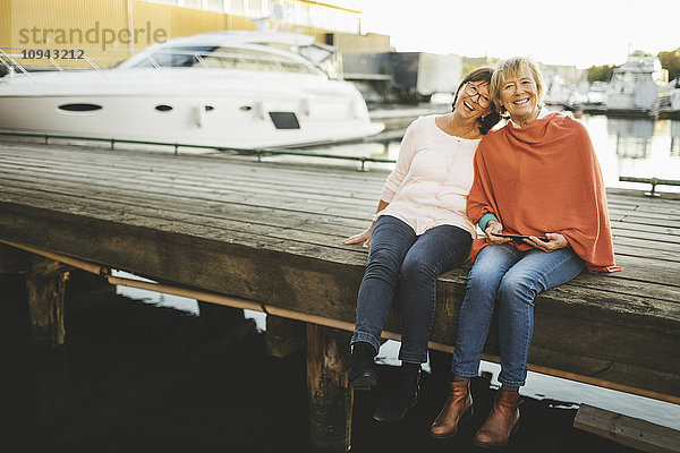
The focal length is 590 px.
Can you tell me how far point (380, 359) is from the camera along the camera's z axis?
490 cm

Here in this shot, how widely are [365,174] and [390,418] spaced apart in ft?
12.0

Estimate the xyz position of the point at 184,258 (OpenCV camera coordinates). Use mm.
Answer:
(-848, 176, 3207)

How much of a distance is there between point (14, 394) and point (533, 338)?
12.3 ft

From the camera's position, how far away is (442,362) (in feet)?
15.5

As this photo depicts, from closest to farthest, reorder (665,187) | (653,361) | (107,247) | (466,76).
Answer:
(653,361) < (466,76) < (107,247) < (665,187)

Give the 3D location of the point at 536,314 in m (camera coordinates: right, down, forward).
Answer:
(0.75, 0.33, 2.24)

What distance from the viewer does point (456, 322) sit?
2443 millimetres

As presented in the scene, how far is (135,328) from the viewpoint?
532 centimetres

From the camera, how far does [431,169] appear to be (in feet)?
8.79

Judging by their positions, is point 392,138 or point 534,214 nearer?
point 534,214

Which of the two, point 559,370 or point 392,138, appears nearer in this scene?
point 559,370

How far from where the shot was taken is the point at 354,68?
31.6 meters

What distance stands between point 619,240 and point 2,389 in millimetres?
4280

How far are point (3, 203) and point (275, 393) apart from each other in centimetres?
231

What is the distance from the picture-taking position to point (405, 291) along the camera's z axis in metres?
2.32

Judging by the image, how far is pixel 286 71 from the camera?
555 inches

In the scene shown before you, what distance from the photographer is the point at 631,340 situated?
2.10 m

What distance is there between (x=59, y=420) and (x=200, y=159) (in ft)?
11.2

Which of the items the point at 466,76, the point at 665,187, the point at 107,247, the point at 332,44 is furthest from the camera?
the point at 332,44

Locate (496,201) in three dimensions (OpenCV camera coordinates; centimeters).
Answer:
(67, -11, 253)

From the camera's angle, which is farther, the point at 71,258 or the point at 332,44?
the point at 332,44

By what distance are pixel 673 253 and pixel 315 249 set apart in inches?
69.9
